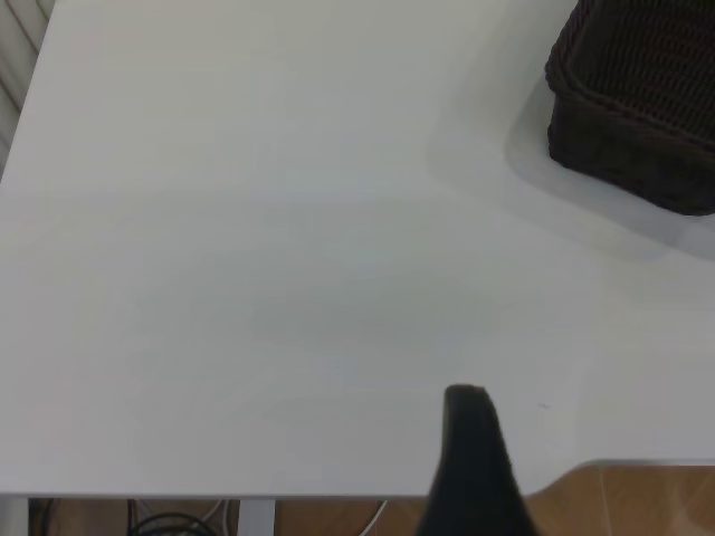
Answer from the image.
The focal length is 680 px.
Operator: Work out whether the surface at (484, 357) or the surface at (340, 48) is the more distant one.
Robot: The surface at (340, 48), it's more distant.
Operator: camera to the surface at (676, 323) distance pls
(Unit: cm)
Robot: Roughly 50.9 cm from the viewpoint.
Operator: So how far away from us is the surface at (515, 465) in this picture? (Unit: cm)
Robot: Roughly 46.1 cm from the viewpoint.
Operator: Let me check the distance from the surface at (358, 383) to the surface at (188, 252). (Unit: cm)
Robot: It's about 16.7 cm.
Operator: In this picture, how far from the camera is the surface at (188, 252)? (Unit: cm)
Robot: Roughly 52.8 cm from the viewpoint.
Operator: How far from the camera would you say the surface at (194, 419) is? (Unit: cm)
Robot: The surface at (194, 419) sits about 47.1 cm away.
